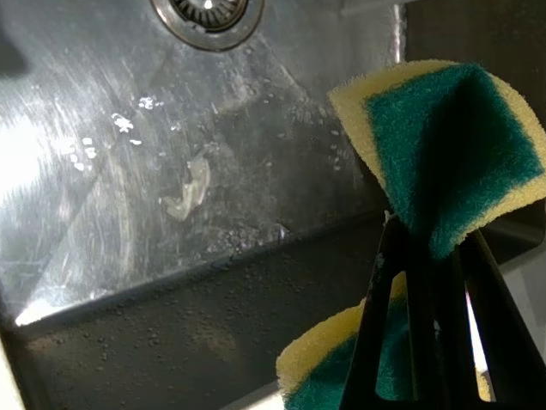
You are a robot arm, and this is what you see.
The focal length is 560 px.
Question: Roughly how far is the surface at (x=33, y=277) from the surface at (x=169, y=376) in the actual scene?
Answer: roughly 15.4 cm

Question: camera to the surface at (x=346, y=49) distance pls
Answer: roughly 64.0 cm

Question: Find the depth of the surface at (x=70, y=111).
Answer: roughly 50.3 cm

